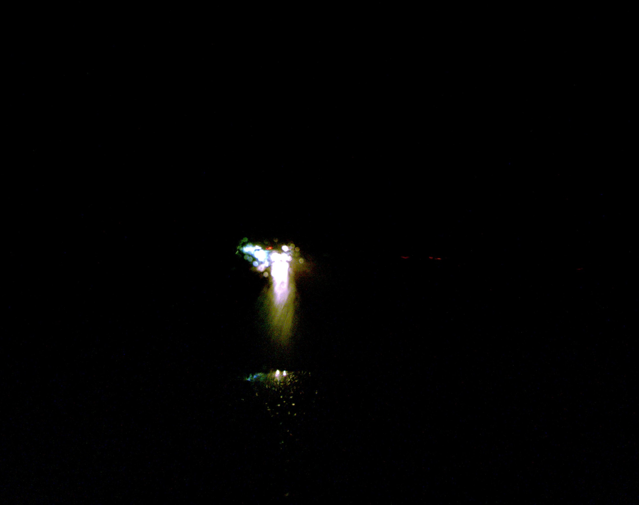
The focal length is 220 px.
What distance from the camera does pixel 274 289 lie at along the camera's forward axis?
10.6 meters

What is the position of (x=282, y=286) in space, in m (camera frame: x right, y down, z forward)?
(-1.92, 1.58, 11.34)

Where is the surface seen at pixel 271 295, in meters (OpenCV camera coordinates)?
(-2.03, 1.64, 9.20)

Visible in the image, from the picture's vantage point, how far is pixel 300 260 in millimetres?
35052

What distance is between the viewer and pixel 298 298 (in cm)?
818

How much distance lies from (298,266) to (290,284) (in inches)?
447

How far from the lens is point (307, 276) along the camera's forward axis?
1528cm

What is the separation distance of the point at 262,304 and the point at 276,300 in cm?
57

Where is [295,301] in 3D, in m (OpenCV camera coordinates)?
(-0.89, 1.62, 7.76)

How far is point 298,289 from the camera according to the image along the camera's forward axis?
10174 mm

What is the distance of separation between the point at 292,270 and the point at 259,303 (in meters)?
11.7

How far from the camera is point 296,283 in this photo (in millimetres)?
12201

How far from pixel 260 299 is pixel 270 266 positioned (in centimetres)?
1703

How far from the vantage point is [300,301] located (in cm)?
759

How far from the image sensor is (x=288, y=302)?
767cm

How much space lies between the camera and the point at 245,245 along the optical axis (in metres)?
31.9
